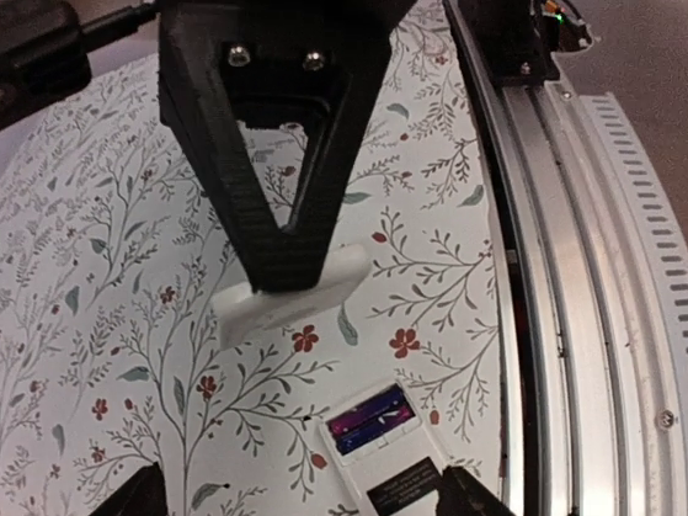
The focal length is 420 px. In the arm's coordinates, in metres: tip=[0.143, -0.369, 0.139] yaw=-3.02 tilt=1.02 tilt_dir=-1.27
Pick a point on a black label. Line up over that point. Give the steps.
Black label: at (417, 480)
Spot straight below the gripper: (369, 497)
Error right in the image: about 0.025 m
Error up in the image: about 0.007 m
Image right, in the arm's axes = (cos(yaw), sin(yaw)) = (cos(-3.02), sin(-3.02)) = (-0.993, -0.121)
Image up, in the arm's axes = (-sin(yaw), cos(yaw)) = (0.121, -0.993)
Move = error right * image right + error up * image up = 0.025 * (-0.993, -0.121) + 0.007 * (0.121, -0.993) = (-0.024, -0.010) m
New position = tip + move = (0.143, -0.369) + (-0.024, -0.010) = (0.119, -0.379) m
Distance to move = sqrt((-0.024)^2 + (-0.010)^2) = 0.026 m
Already lined up (within 0.02 m)? 0.026 >= 0.02, so no
